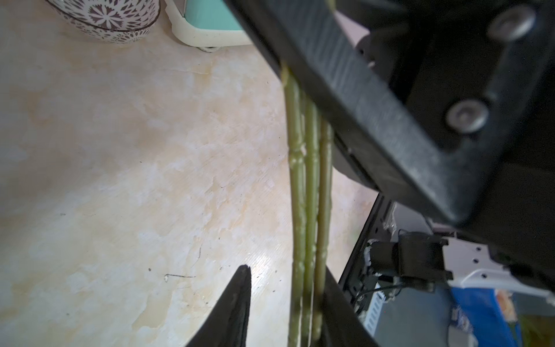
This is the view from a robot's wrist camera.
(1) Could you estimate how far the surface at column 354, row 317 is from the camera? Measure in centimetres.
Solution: 6.3 centimetres
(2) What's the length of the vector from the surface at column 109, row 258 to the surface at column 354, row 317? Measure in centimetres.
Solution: 25.7 centimetres
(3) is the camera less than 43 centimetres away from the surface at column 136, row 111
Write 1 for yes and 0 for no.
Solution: 1
